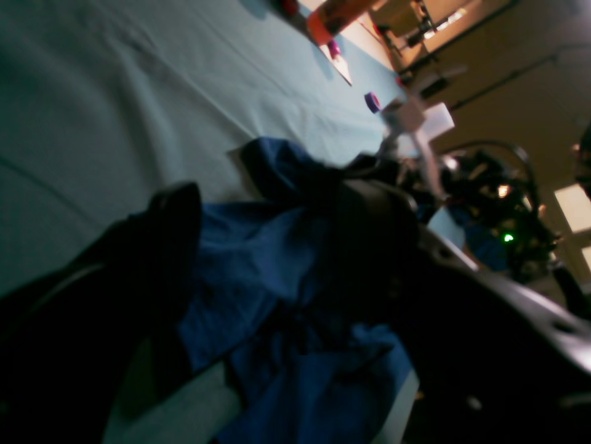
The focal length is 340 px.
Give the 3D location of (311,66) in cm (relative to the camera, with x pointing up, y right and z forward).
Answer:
(26.1, 2.6, 56.6)

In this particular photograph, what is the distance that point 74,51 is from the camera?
206mm

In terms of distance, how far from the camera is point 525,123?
2879 millimetres

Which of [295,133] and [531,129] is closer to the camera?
[295,133]

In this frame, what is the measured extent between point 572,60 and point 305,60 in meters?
3.247

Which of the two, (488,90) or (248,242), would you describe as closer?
(248,242)

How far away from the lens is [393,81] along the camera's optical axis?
1.176 metres

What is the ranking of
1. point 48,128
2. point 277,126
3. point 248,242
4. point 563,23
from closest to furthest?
point 48,128
point 248,242
point 277,126
point 563,23

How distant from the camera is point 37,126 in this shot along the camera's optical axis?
171mm

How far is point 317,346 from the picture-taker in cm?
28.0

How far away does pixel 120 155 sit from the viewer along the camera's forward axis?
206 millimetres

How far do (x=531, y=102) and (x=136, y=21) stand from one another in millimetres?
3438

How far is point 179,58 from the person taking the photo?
0.945 feet

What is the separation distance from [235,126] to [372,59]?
2.825ft

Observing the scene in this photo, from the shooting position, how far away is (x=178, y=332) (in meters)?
0.175

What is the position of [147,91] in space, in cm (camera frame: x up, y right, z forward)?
(9.7, -11.0, 24.2)

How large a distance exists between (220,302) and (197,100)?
0.182 metres

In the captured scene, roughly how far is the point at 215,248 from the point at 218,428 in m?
0.108

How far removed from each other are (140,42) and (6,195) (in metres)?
0.166

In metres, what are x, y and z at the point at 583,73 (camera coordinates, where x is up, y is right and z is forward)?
(1.151, 2.223, 2.704)

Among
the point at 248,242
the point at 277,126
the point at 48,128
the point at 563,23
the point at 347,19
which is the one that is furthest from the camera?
the point at 563,23

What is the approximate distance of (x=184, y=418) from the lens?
0.179m

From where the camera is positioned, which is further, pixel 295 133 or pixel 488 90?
pixel 488 90
